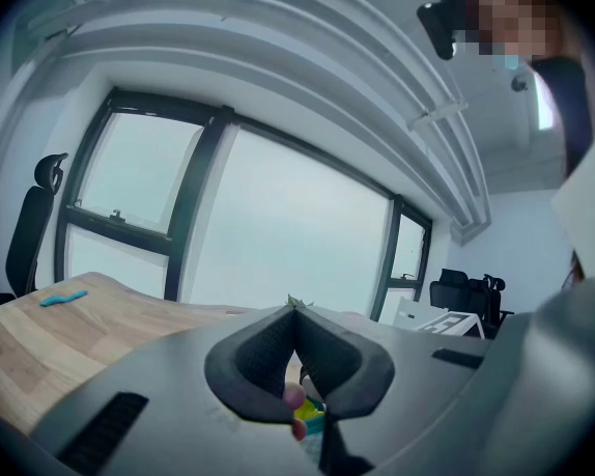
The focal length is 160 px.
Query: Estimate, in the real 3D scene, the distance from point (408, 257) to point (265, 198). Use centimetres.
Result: Estimated: 170.6 cm.
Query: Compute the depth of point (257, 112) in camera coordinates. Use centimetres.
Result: Estimated at 77.8 cm.
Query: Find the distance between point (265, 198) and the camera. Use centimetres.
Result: I'd estimate 97.8 cm.
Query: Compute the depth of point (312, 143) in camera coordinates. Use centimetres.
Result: I'd estimate 101.8 cm.
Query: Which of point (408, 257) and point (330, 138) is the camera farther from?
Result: Point (408, 257) is the farther one.
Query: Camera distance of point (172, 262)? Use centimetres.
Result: Its depth is about 68.3 cm.
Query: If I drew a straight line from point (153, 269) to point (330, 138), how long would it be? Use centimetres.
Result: About 133.3 cm.
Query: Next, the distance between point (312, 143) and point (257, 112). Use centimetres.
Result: About 43.5 cm apart.
